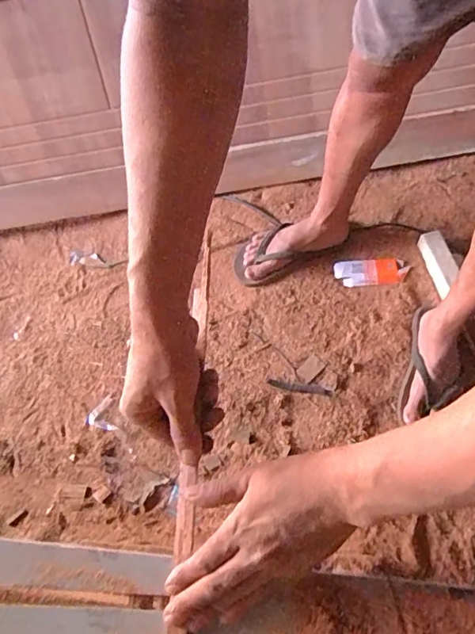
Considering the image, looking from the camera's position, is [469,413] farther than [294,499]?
No

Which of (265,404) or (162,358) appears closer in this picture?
(162,358)

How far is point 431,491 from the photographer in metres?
0.318

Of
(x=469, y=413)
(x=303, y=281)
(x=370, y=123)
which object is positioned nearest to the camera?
(x=469, y=413)

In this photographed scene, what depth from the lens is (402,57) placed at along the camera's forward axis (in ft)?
2.114

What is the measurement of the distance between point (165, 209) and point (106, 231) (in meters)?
0.895

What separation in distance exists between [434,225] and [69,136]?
86.2 centimetres

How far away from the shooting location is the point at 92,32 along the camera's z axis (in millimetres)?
1043

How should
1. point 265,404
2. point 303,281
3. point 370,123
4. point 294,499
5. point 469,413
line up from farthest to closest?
point 303,281
point 265,404
point 370,123
point 294,499
point 469,413

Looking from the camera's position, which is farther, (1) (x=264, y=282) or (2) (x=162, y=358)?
(1) (x=264, y=282)

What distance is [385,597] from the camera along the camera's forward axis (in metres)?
0.403

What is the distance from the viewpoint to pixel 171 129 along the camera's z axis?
0.383 metres

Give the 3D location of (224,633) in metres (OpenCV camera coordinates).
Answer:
(-0.010, 0.253, 0.397)

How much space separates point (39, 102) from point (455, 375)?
3.467 ft

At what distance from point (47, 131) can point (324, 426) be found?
2.928 ft

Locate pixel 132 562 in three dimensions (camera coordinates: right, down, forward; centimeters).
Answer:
(-9.0, 21.1, 42.8)

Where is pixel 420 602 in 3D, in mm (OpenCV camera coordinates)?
(148, 230, 401)

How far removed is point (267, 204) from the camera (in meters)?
1.189

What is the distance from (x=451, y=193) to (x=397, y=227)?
6.16 inches

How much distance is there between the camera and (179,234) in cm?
41.4

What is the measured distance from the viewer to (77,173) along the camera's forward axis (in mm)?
1167

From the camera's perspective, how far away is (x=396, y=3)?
60.5 centimetres

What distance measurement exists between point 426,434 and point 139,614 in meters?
0.281
